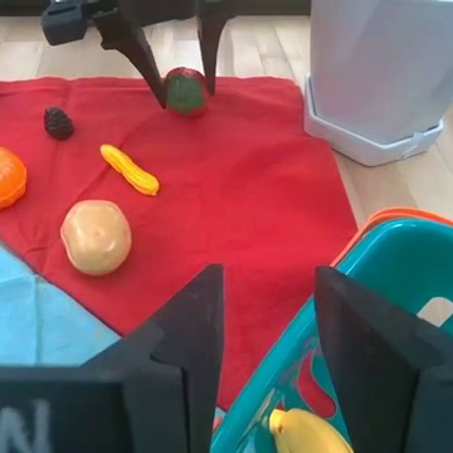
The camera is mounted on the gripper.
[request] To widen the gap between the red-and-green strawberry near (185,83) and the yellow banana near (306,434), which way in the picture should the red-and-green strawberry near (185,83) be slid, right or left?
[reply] left
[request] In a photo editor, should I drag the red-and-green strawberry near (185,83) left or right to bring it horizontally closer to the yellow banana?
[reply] right
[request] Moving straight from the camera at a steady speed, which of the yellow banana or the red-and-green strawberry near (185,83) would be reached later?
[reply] the red-and-green strawberry
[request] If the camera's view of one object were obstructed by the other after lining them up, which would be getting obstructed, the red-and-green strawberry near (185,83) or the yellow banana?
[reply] the red-and-green strawberry
